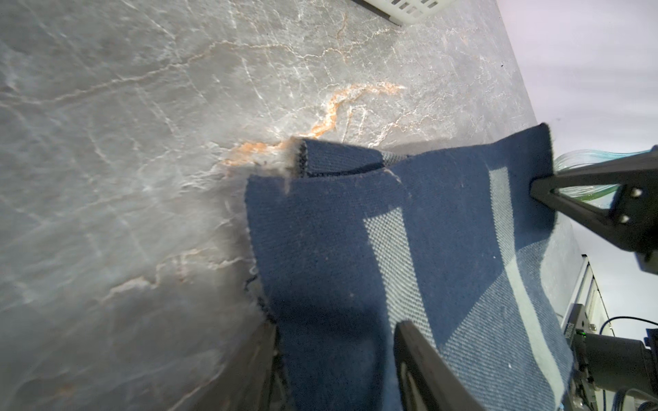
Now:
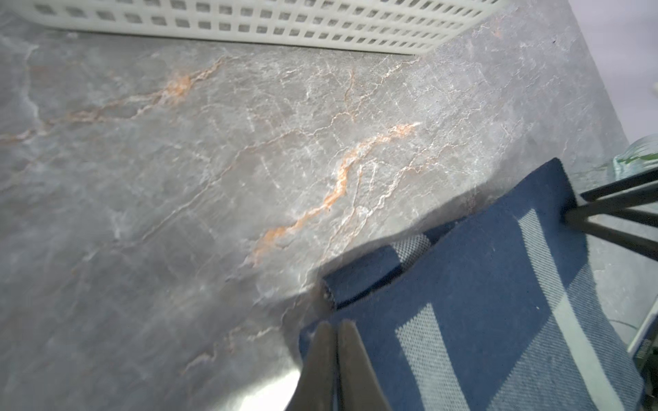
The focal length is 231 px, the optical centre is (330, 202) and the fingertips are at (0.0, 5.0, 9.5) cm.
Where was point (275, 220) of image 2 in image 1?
[254, 132]
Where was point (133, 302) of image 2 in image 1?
[26, 185]
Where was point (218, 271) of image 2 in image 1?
[173, 172]
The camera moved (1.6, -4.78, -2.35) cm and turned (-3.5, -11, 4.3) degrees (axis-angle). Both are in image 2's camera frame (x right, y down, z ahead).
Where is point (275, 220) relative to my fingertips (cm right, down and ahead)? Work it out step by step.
Same point in image 1: (254, 132)
Lens distortion: small
Corrected for the turn = (254, 132) rotated by (3.5, 11, -4.3) degrees = (294, 124)
Disparity in y = 124 - 220 = -96 px
Pixels from centre = 124 - 202 = -78 px
Depth = (focal length × move down - pixels from centre × move ahead) / disparity = (231 × (-4.78) - (-78) × (-2.35)) / (-96) = (-1104.18 - 183.3) / (-96) = -1287.48 / (-96) = 13.4 cm
Right of the camera = (x - centre x) × depth / focal length = (275 - 330) × 13.4 / 231 = -3.2 cm
Down from the camera = (y - centre y) × depth / focal length = (220 - 202) × 13.4 / 231 = 1.0 cm
Offset = (right, down, depth) - fingertips = (-3.2, 1.0, 13.4) - (0.0, 5.0, 9.5) = (-3.2, -4.0, 3.9) cm
Would closing now pinch that exact spot? no
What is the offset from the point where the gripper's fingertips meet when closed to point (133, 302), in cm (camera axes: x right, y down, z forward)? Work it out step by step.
Same point in image 1: (26, 185)
Lens distortion: small
Corrected for the turn = (26, 185) rotated by (3.5, 11, -4.3) degrees = (122, 192)
Disparity in y = 192 - 302 = -110 px
Pixels from centre = 192 - 202 = -10 px
Depth = (focal length × move down - pixels from centre × move ahead) / disparity = (231 × (-4.78) - (-10) × (-2.35)) / (-110) = (-1104.18 - 23.5) / (-110) = -1127.68 / (-110) = 10.3 cm
Right of the camera ≈ -8.8 cm
Down from the camera ≈ 4.2 cm
Offset = (right, down, depth) - fingertips = (-8.8, 4.2, 10.3) - (0.0, 5.0, 9.5) = (-8.8, -0.8, 0.8) cm
Would closing now pinch that exact spot? no
